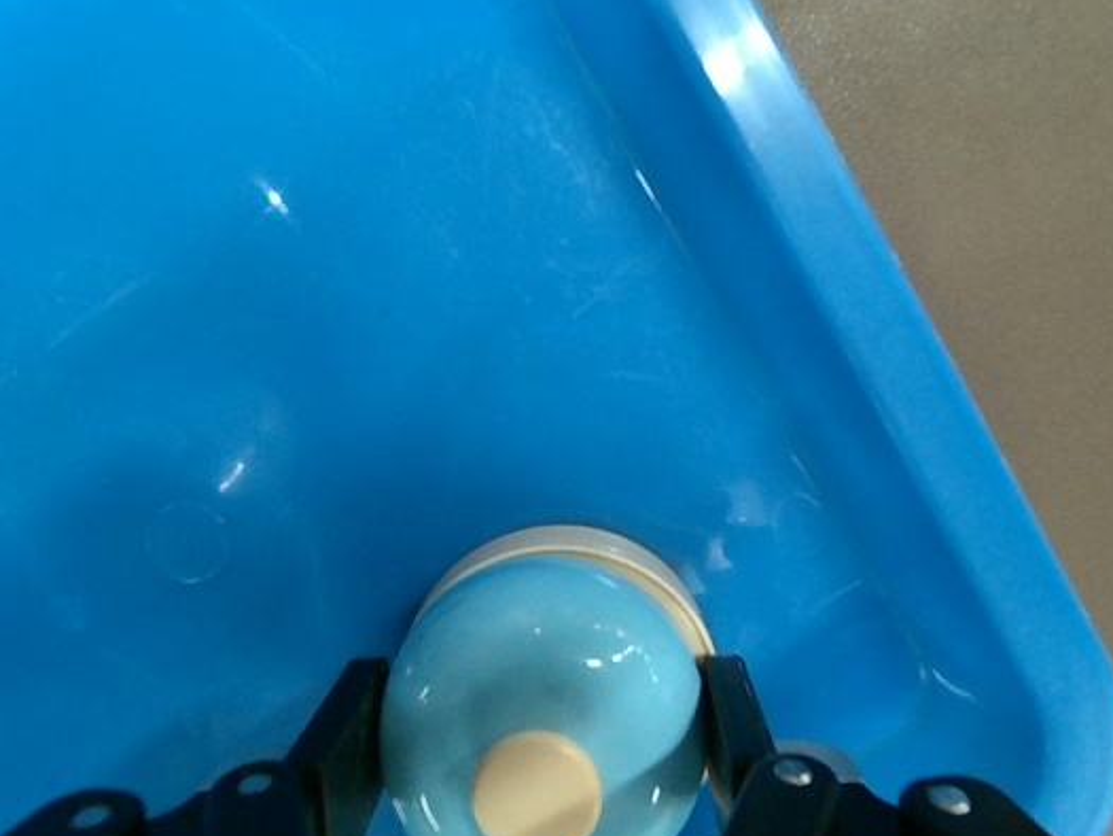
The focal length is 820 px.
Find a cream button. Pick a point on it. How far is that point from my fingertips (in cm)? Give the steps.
Where the fingertips would meet: pixel (544, 692), depth ≈ 16.4 cm
Cream button: pixel (539, 800), depth ≈ 12.1 cm
Forward = object depth - fingertip depth = 12.1 - 16.4 = -4.3 cm
Right of the fingertips ≈ 0.2 cm
Down from the fingertips ≈ 0.0 cm
Total distance = sqrt(forward^2 + right^2 + down^2) = sqrt((-4.3)^2 + 0.2^2 + 0.0^2) = 4.3 cm
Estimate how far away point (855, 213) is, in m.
0.128
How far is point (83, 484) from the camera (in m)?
0.160
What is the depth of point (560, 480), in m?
0.162
